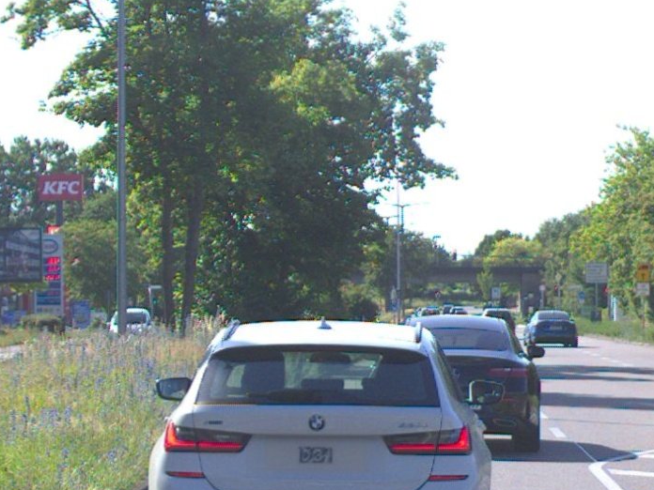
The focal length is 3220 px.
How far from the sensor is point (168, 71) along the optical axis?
64075mm

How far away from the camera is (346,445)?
15712 mm

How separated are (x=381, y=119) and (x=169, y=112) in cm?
1635

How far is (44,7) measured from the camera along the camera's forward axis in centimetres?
6243

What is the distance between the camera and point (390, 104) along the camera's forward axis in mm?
78370

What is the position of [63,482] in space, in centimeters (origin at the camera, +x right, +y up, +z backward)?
(-178, -160, -2185)

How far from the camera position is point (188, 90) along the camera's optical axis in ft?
207

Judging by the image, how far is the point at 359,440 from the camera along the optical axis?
52.1 feet

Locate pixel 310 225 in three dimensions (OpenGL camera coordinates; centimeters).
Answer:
(-38, 45, -7513)

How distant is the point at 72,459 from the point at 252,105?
1526 inches

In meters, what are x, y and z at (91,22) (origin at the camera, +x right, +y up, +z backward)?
(-4.69, 4.40, -64.64)

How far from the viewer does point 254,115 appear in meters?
61.6

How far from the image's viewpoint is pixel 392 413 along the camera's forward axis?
15.8 meters

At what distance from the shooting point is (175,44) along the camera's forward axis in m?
63.0
